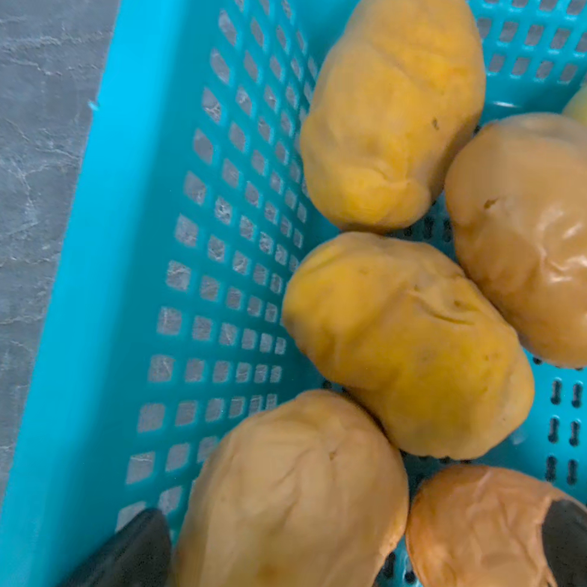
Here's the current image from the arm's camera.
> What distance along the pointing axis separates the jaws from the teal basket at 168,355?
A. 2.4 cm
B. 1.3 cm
A
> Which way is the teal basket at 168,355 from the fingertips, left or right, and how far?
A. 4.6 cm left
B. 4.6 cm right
A
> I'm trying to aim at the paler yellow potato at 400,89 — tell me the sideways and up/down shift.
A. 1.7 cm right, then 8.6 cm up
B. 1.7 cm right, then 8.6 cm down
A
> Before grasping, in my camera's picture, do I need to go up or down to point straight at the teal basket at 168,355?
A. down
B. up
B
